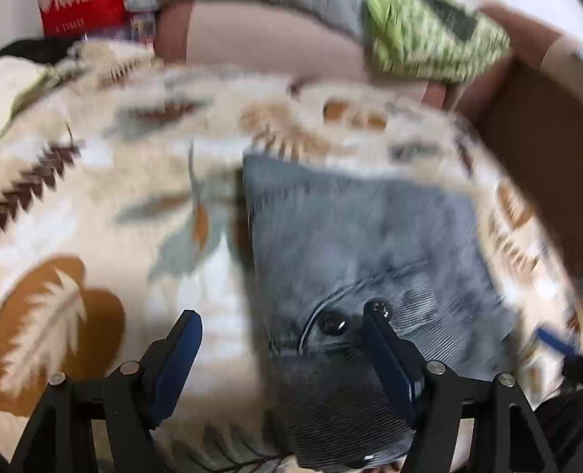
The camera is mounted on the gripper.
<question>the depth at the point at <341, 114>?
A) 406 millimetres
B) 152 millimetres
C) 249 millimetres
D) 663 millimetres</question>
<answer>A</answer>
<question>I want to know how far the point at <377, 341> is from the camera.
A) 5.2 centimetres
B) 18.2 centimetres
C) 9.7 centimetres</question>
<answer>C</answer>
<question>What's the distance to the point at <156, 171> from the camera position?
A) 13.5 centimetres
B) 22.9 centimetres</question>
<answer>B</answer>
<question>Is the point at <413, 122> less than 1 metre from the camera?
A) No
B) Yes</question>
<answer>B</answer>
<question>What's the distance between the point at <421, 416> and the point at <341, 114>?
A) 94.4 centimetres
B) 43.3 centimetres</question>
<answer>B</answer>
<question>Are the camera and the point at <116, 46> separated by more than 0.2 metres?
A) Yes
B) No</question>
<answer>A</answer>
